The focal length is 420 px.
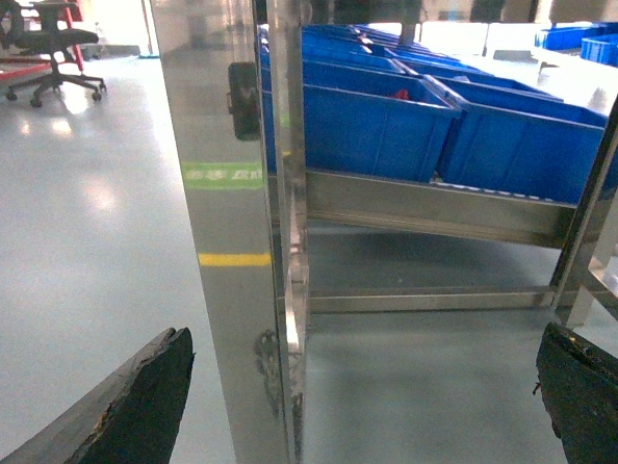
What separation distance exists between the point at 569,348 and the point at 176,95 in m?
0.162

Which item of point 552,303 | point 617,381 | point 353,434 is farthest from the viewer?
point 552,303

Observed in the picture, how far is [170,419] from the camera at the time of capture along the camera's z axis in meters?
0.089

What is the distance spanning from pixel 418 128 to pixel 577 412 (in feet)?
2.634

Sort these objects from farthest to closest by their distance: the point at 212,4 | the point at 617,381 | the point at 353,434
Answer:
the point at 353,434
the point at 212,4
the point at 617,381

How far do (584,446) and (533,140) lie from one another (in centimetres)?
90.4

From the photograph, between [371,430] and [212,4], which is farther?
[371,430]

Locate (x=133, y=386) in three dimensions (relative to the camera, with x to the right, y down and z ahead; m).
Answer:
(-0.032, 0.028, 0.076)

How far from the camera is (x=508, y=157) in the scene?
871 millimetres

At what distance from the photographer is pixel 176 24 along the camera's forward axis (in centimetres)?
15.9

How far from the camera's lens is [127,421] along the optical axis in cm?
7.3

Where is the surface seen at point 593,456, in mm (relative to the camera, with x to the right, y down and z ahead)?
(56, 44, 78)

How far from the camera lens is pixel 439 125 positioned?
82.3cm

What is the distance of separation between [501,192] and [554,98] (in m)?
0.532

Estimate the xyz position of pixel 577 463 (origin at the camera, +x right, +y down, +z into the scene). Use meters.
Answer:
(0.057, 0.049, 0.084)

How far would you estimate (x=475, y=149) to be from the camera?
86.0 cm

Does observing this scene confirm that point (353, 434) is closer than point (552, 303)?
Yes

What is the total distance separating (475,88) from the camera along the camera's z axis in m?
1.122

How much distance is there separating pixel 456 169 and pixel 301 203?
0.353 m

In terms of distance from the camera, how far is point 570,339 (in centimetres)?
8.7

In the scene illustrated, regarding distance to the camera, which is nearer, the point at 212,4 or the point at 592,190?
the point at 212,4

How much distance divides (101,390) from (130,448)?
0.46 inches

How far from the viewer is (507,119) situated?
827mm
